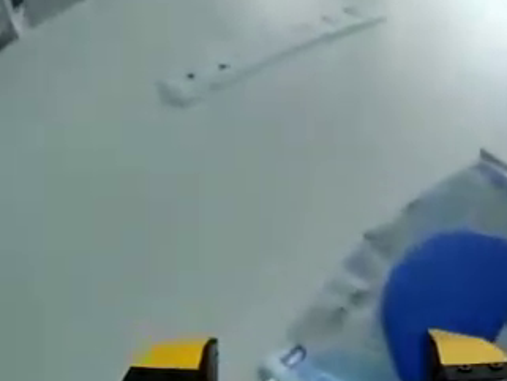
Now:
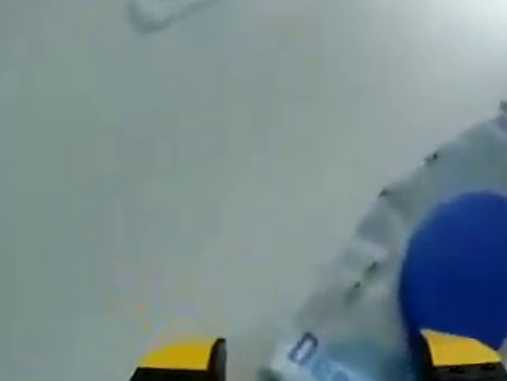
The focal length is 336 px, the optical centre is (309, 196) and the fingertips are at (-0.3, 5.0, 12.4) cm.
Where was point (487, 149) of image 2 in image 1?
[464, 193]
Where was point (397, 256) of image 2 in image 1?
[379, 287]
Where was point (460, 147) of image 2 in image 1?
[438, 194]
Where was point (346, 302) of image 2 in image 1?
[332, 322]
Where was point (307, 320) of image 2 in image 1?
[296, 334]
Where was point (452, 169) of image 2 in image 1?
[430, 213]
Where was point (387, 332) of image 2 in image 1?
[369, 349]
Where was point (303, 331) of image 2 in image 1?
[294, 342]
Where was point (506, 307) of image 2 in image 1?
[487, 328]
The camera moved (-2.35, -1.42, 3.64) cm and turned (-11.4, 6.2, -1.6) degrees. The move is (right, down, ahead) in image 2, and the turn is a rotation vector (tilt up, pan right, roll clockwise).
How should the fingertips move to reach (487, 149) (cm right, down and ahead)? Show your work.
In image 1: (464, 193)
Lens distortion: too large to triangulate
Depth ~ 18.1 cm
Right of the camera ~ 10.7 cm
Down from the camera ~ -2.9 cm
From the fingertips = (right, down, depth) - fingertips = (10.7, -2.9, 18.1) - (-0.3, 5.0, 12.4) = (11.0, -7.9, 5.7) cm
Would closing now pinch that exact spot? no
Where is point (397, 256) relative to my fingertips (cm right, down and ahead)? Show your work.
In image 1: (379, 287)
Lens distortion: small
Corrected for the turn = (379, 287) rotated by (11.4, -6.2, 1.6) degrees = (338, 218)
Disparity in x = 338 - 397 = -59 px
Pixels from centre = 338 - 309 = 29 px
Depth = (focal length * move right - pixels from centre * move ahead) / disparity = (336 * (-2.35) - 29 * 3.64) / (-59) = (-789.6 - 105.56) / (-59) = -895.16 / (-59) = 15.2 cm
Right of the camera = (x - centre x) * depth / focal length = (397 - 309) * 15.2 / 336 = 4.0 cm
Down from the camera = (y - centre y) * depth / focal length = (256 - 196) * 15.2 / 336 = 2.7 cm
From the fingertips = (right, down, depth) - fingertips = (4.0, 2.7, 15.2) - (-0.3, 5.0, 12.4) = (4.3, -2.3, 2.8) cm
Would closing now pinch that exact spot? no
